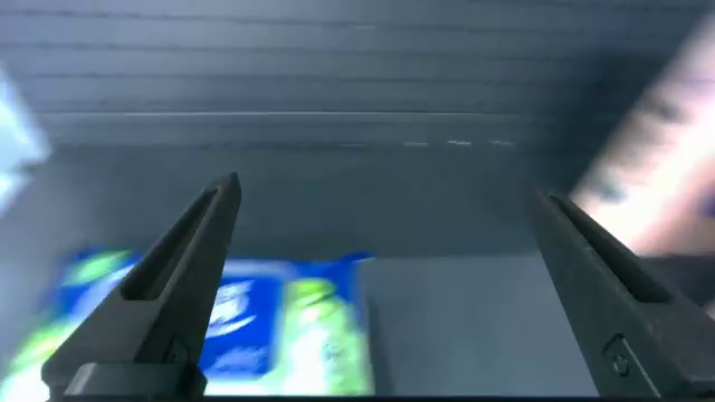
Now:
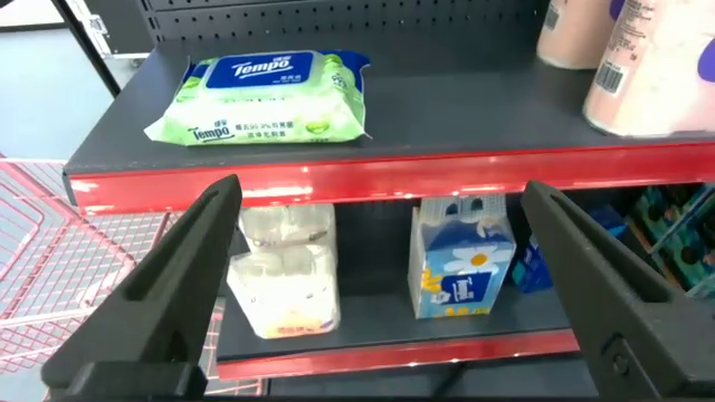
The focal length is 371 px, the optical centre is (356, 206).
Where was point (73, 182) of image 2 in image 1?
out of view
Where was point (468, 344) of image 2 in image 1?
out of view
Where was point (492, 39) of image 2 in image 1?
[516, 188]
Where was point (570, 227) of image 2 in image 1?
on the gripper
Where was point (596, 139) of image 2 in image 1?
out of view
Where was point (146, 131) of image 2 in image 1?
out of view
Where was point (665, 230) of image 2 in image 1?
hidden
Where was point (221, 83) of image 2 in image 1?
hidden
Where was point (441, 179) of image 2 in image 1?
out of view
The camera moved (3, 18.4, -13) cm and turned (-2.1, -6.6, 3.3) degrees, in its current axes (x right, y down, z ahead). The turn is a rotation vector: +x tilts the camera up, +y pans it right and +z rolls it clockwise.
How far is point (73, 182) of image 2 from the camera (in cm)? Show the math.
Match in image 1: out of view, so can't triangulate
Depth by eye ≈ 34.4 cm
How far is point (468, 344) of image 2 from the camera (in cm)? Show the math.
Match in image 1: out of view, so can't triangulate
Depth by eye ≈ 64.1 cm
